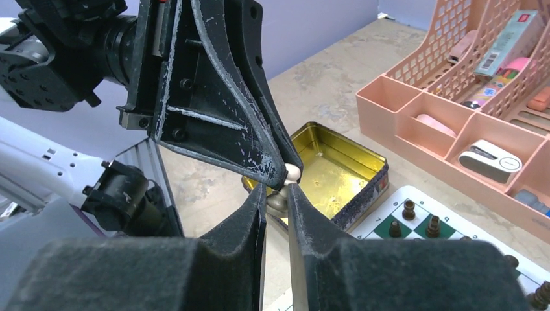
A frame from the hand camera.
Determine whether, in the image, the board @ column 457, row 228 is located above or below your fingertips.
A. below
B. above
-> A
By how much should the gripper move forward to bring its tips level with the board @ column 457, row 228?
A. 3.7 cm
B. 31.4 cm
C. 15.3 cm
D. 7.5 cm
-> D
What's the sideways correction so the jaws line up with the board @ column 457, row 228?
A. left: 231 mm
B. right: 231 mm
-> B
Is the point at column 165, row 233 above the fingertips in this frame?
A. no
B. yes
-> A
